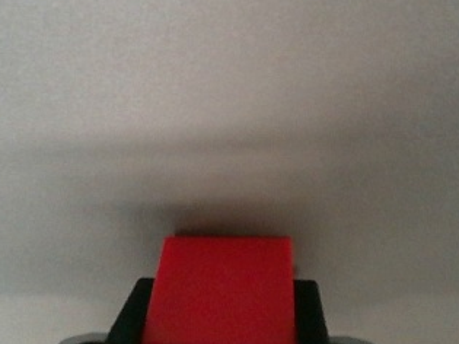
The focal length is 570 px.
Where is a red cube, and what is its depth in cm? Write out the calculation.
Position in the image: (219, 334)
Endpoints: (144, 333), (295, 333)
Size in the image = 295 − 144 = 151 px
Physical size ≈ 3.3 cm
Distance from the camera = focal length × physical size / size in the image = 570 × 3.3 / 151 = 12.5 cm
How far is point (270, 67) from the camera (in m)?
0.127
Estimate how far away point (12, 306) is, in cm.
17.4
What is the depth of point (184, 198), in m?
0.148
